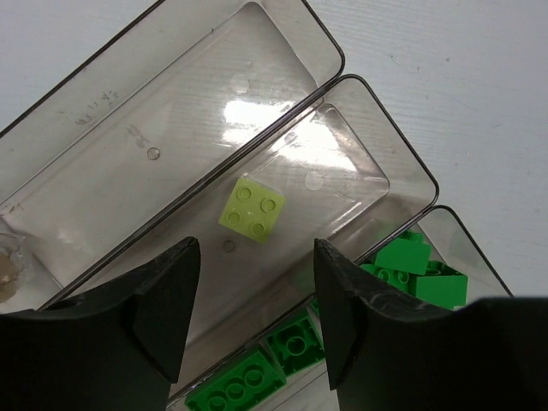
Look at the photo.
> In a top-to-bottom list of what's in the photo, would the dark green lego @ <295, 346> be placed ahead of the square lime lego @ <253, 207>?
no
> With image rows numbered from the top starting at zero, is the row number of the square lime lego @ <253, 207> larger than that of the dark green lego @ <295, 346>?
no
